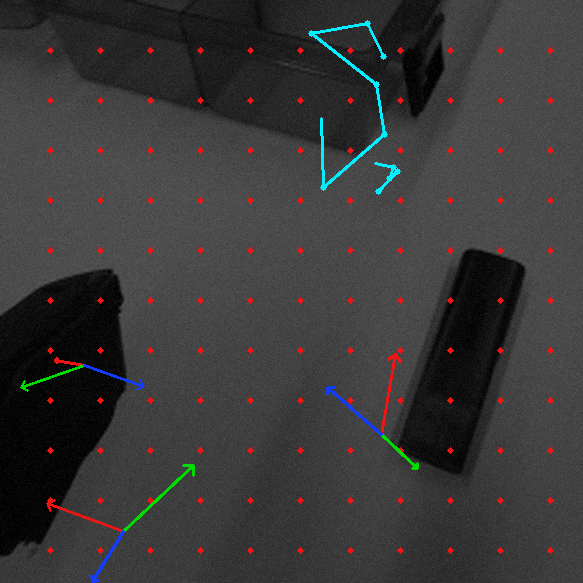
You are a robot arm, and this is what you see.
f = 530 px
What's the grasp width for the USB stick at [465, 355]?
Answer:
1.5 cm
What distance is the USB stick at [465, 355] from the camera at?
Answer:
13.7 cm
